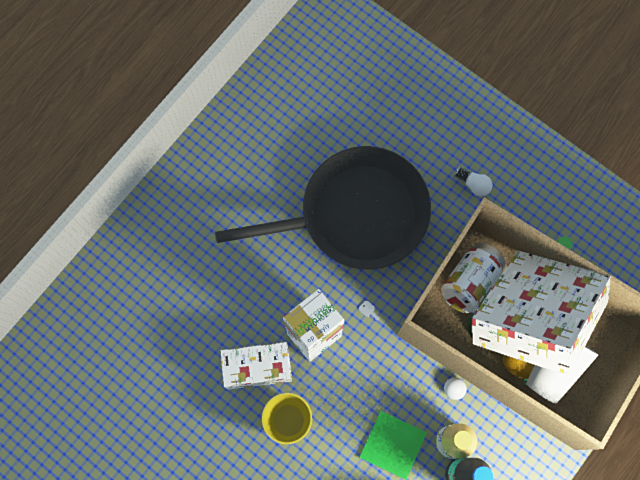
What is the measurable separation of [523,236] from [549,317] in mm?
185

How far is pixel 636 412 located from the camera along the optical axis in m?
2.452

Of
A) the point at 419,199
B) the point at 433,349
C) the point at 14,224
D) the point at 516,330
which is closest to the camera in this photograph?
the point at 516,330

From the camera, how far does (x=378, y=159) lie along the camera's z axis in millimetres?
1790

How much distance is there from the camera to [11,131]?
2633 mm

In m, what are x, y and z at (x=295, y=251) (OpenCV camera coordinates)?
(-0.046, 0.022, 1.771)

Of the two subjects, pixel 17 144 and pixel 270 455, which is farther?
pixel 17 144

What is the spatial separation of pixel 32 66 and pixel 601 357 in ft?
5.898

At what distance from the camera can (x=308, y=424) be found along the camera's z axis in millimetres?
1624

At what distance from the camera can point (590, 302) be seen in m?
1.541

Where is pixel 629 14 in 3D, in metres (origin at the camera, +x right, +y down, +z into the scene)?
(0.900, -0.656, 2.717)

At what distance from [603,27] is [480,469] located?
5.538ft

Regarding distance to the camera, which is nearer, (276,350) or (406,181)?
(276,350)

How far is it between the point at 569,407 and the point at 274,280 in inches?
23.19

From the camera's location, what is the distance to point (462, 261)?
1.645 m

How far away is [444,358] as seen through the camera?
5.408 feet

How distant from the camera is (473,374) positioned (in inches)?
63.72

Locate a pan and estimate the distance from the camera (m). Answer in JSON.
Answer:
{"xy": [358, 209], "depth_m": 1.786}

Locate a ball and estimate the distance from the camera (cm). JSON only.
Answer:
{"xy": [455, 388], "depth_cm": 167.2}
